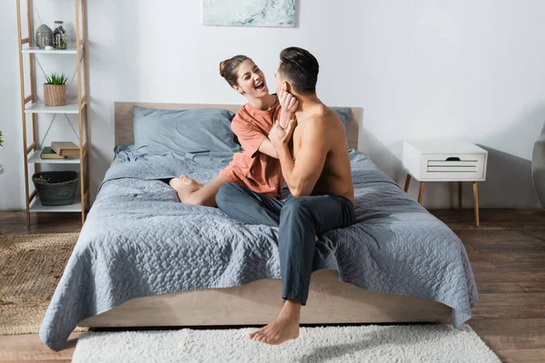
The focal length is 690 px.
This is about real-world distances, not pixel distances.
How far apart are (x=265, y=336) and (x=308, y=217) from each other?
17.9 inches

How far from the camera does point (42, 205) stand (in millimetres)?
4160

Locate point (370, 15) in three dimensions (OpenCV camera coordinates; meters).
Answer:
(0.61, -1.04, 4.34)

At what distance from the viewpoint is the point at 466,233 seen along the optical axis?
13.6ft

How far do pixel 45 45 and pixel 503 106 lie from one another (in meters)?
2.91

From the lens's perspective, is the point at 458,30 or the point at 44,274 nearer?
the point at 44,274

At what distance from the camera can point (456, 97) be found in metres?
4.52

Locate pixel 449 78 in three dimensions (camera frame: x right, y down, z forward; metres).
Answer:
(1.14, -0.67, 4.48)

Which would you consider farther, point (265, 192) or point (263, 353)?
point (265, 192)

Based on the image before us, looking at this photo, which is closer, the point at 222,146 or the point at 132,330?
the point at 132,330

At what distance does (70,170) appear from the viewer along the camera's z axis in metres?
4.41

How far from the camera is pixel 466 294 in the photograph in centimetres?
269

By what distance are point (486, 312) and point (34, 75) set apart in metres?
2.94

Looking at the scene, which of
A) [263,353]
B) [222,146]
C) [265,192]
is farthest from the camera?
[222,146]

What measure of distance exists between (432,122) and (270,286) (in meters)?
2.28

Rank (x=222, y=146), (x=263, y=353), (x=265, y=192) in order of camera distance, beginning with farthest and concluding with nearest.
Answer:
(x=222, y=146)
(x=265, y=192)
(x=263, y=353)

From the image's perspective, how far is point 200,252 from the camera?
2.61 metres

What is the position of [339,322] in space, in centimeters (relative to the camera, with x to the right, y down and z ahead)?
(27, 57, 278)

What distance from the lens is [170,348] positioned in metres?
2.56

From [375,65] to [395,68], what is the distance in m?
0.13

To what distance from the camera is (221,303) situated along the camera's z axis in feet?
8.82

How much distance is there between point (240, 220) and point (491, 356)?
3.61 ft

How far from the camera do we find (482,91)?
452 cm
